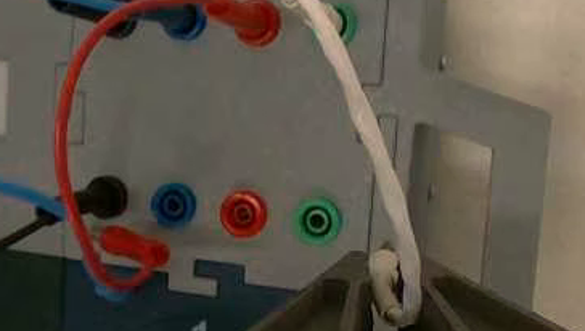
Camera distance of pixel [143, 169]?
214 mm
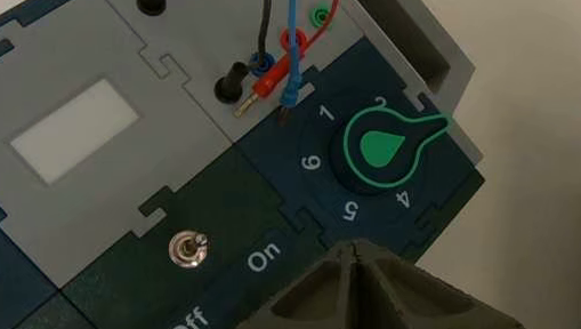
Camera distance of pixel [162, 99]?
238 mm
